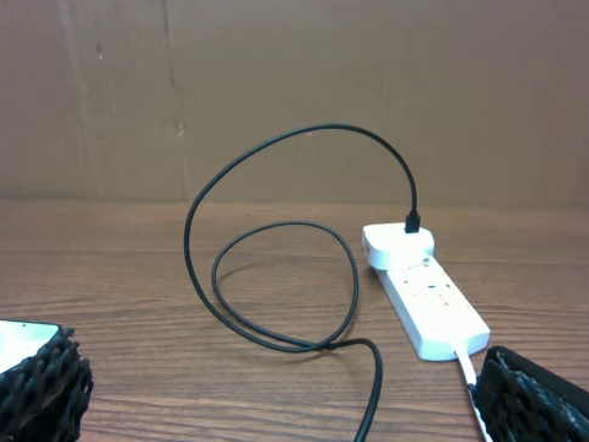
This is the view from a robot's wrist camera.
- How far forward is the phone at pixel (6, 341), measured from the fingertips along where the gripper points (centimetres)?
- 19.5 cm
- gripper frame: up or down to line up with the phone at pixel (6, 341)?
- down
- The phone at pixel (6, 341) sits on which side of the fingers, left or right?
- left
